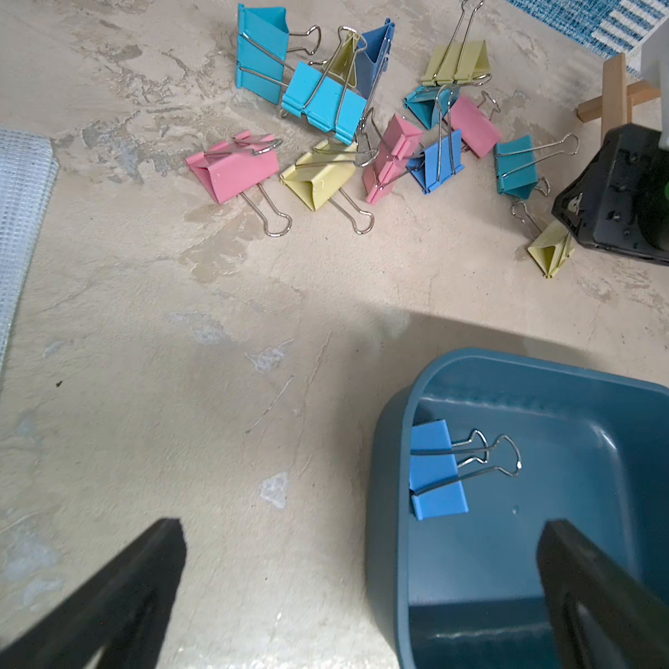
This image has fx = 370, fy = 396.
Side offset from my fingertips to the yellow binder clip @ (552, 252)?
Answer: Estimate: 16.9 cm right.
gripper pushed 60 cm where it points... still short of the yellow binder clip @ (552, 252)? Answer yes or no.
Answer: no
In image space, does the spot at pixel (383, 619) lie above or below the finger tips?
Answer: The spot at pixel (383, 619) appears below the finger tips in the image.
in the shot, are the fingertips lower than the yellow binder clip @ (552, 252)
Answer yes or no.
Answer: Yes.
